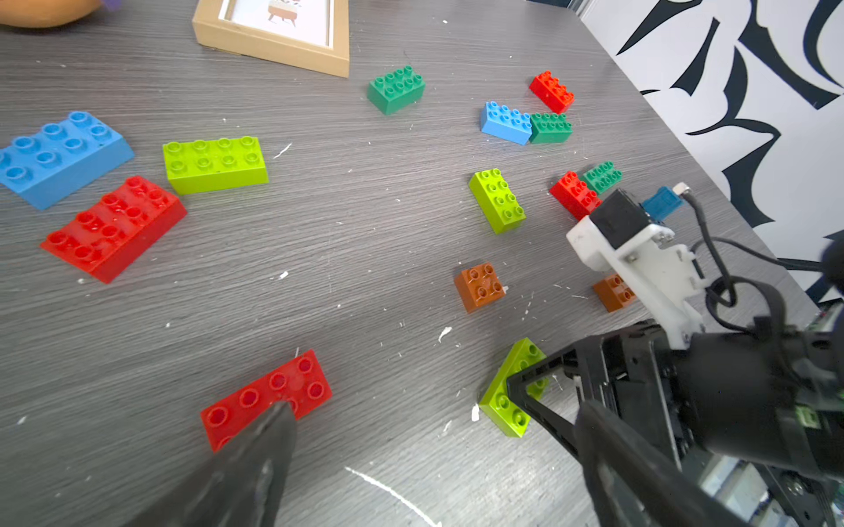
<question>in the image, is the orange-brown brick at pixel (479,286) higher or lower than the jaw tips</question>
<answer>The orange-brown brick at pixel (479,286) is higher in the image.</answer>
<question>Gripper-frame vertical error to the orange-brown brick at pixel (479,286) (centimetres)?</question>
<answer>In the gripper frame, the vertical correction needed to align with the orange-brown brick at pixel (479,286) is 5.2 centimetres down.</answer>
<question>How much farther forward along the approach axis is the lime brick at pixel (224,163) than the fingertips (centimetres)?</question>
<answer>Projected onto the approach axis, the distance from the fingertips to the lime brick at pixel (224,163) comes to 17.0 centimetres.</answer>
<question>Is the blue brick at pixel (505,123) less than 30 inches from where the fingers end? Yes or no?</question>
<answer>Yes.</answer>
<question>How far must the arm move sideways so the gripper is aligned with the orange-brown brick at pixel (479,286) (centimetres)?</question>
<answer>Centering the tool tip on the orange-brown brick at pixel (479,286) calls for a sideways translation of 4.3 centimetres to the right.</answer>
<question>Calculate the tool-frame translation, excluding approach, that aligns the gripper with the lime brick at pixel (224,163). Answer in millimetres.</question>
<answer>The sideways and vertical offset from the gripper's axis to the lime brick at pixel (224,163) is 158 millimetres to the left and 43 millimetres up.</answer>
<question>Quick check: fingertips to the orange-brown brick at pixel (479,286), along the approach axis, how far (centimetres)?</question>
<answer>The orange-brown brick at pixel (479,286) lies ahead of the gripper tips, along the gripper axis, by 15.4 centimetres.</answer>
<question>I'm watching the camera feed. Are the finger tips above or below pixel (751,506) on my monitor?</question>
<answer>In the image, the finger tips are above pixel (751,506).</answer>
